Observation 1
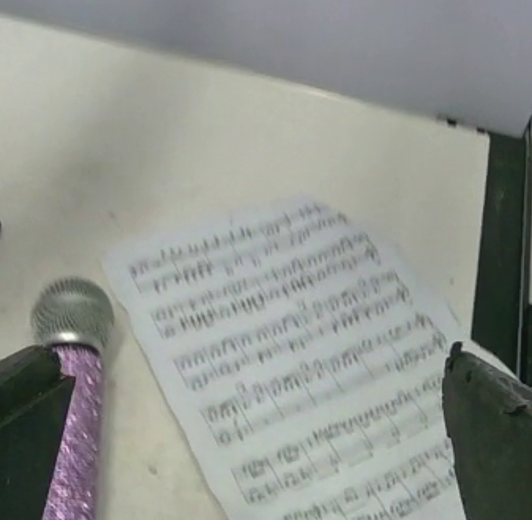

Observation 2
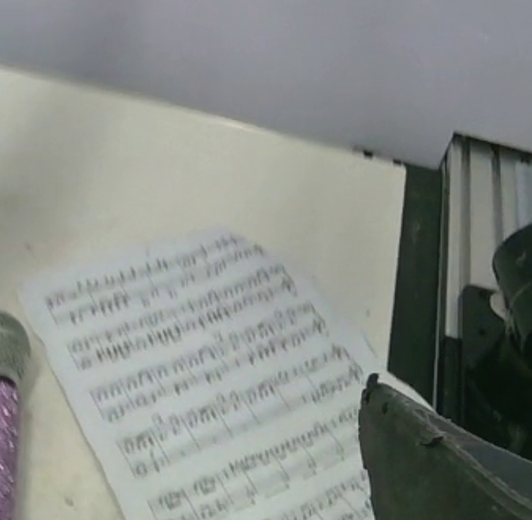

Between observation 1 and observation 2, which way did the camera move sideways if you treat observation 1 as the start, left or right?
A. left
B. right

B

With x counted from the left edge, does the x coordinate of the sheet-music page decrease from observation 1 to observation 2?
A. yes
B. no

A

